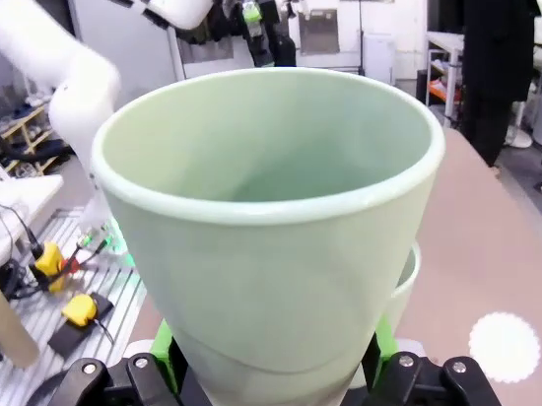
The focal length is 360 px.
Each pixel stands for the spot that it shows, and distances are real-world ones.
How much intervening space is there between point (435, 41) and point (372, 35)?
0.948 meters

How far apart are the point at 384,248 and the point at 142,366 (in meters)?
0.079

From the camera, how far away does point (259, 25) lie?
52.7 cm

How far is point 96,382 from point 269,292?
0.065 metres

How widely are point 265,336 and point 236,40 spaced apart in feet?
13.275

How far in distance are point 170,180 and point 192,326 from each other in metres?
0.047

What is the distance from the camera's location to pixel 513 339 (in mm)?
329

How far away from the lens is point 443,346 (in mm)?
346

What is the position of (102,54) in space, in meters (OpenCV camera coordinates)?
(-1.977, -1.763, 3.642)

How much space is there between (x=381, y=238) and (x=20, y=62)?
0.693 metres

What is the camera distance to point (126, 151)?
86mm

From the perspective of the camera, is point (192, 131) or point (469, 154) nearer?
point (192, 131)

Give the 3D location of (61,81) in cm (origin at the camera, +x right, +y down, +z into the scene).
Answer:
(-37.8, -22.3, 54.3)

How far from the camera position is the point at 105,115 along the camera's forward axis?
22.70 inches

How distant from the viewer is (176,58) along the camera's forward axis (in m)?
3.740

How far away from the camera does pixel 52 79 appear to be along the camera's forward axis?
1.761ft

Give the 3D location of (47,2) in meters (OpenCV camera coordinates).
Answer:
(-3.063, -2.791, 3.669)

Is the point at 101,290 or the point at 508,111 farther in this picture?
the point at 508,111

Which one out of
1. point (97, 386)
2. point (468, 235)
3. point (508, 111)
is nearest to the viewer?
point (97, 386)

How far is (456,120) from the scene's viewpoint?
8.508 feet

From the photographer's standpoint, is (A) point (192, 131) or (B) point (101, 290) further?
(B) point (101, 290)

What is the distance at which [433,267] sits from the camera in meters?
0.443

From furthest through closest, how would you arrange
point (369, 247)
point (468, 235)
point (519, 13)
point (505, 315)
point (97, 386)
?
1. point (519, 13)
2. point (468, 235)
3. point (505, 315)
4. point (97, 386)
5. point (369, 247)
